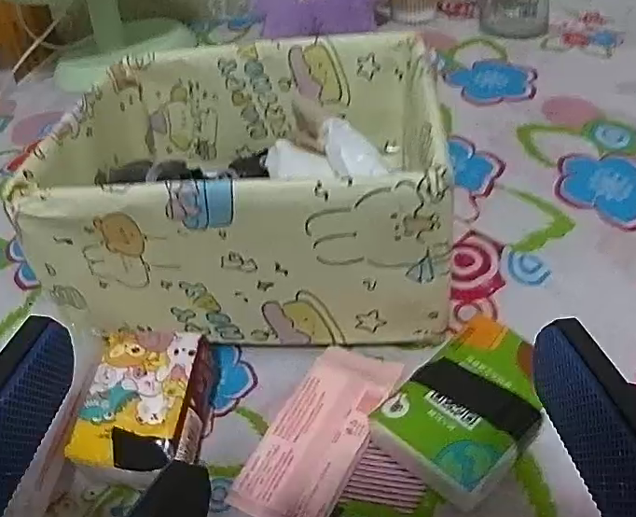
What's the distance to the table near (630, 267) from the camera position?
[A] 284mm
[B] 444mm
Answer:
A
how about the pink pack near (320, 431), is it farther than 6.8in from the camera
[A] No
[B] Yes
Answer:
B
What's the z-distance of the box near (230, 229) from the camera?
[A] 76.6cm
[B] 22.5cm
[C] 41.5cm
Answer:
B
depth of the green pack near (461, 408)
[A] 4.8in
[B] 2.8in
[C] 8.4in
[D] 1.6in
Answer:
C
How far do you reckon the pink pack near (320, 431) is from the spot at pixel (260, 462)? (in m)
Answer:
0.028m.
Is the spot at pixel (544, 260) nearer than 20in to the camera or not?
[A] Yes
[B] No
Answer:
A
